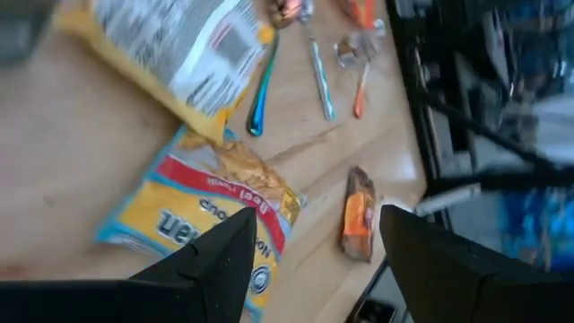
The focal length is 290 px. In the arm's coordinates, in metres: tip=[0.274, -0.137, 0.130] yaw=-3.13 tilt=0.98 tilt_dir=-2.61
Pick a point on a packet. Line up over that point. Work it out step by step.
Packet: pixel (206, 215)
Where the gripper would land: (161, 204)
Error right in the image ~ 0.028 m
Error up in the image ~ -0.009 m
Image right, in the arm's axes = (cos(yaw), sin(yaw)) = (cos(-3.13), sin(-3.13)) = (-1.000, -0.012)
Image up, in the arm's axes = (-sin(yaw), cos(yaw)) = (0.012, -1.000)
Move = error right * image right + error up * image up = 0.028 * (-1.000, -0.012) + (-0.009) * (0.012, -1.000) = (-0.028, 0.009) m
Goal = tip + move = (0.274, -0.137) + (-0.028, 0.009) = (0.246, -0.128) m
Distance to move = sqrt((-0.028)**2 + 0.009**2) = 0.029 m
Lined up to begin with (within 0.02 m)? 0.029 >= 0.02, so no
